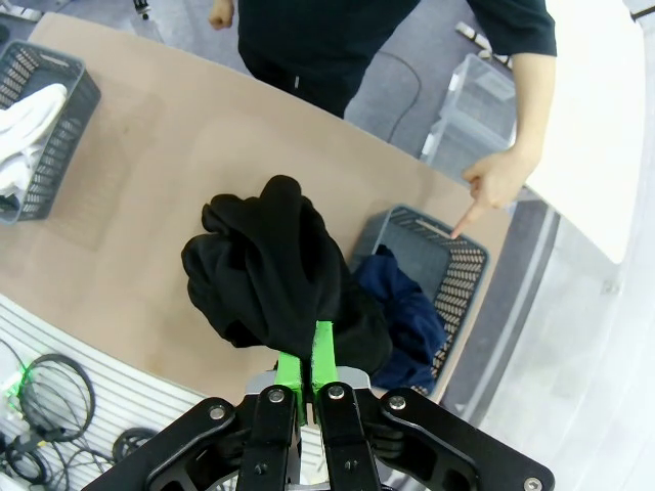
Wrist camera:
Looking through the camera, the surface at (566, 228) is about one hundred seventy-five centimetres away.
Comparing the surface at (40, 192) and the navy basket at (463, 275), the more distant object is the navy basket at (463, 275).
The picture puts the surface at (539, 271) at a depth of one hundred eighty-two centimetres.
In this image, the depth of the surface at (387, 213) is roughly sixty centimetres.
